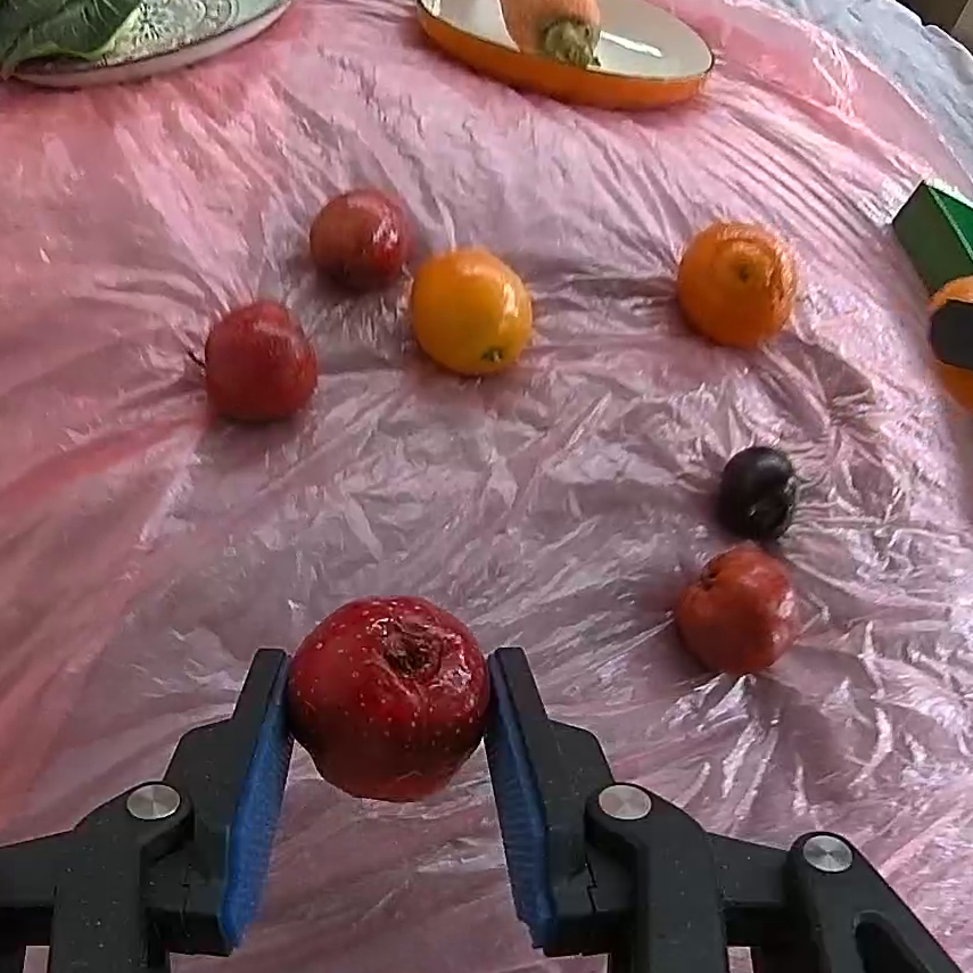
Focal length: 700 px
After a 180-degree roll of the camera about its lens axis, is the red apple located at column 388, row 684 pictured to the left or right of the carrot?
=> right
If the arm on the image's right takes whichever of the two is further right, which does it take, the red apple or the carrot?
=> the carrot
To keep the part of the orange-rimmed dish located at column 653, row 63 in the shot while discarding one half, left or right, which half goes?
=> left
Is the claim 'the carrot is nearer the camera than the red apple' true?
=> no
If someone wrongly assumed the red apple and the carrot were equally far from the camera, would they underestimate or overestimate how big the carrot is compared with the red apple?
=> underestimate
In standard image coordinates, is the x value of the orange-rimmed dish located at column 653, row 63 less than half the image width?
=> no
